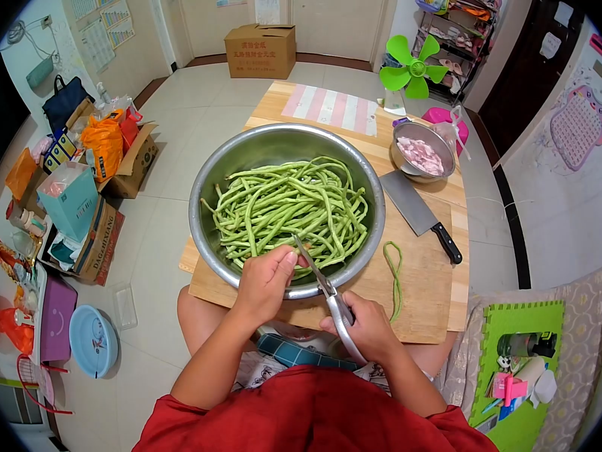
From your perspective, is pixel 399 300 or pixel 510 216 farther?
pixel 510 216

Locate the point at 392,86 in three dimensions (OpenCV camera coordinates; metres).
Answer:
(0.291, -0.447, 0.599)

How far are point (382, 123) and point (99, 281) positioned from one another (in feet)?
5.077

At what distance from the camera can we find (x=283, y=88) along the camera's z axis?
70.9 centimetres

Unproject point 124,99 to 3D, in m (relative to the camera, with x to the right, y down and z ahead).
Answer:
(-0.981, -0.698, 0.856)

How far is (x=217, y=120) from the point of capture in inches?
55.39

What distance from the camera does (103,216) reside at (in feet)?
2.806

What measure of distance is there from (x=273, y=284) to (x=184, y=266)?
298 mm

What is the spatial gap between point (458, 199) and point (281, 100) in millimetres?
642

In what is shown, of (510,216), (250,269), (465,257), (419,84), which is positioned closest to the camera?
(250,269)

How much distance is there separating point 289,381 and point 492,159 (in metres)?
2.259

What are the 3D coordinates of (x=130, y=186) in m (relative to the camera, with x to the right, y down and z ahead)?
(-0.988, -0.230, 1.059)

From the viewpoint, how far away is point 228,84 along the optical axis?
64.51 inches

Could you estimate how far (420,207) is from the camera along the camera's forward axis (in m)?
0.529

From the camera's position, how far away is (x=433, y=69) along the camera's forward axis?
53.4 centimetres

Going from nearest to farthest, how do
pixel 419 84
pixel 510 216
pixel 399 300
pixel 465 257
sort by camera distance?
pixel 399 300
pixel 465 257
pixel 419 84
pixel 510 216

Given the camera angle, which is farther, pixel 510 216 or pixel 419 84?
pixel 510 216

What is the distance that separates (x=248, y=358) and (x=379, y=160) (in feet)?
1.962

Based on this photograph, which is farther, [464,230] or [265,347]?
[265,347]

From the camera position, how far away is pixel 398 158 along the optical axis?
57.4 cm

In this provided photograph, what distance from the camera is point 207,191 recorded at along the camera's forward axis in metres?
0.411

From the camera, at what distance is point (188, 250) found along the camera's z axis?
47.3 centimetres

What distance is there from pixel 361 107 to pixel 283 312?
68.4 centimetres
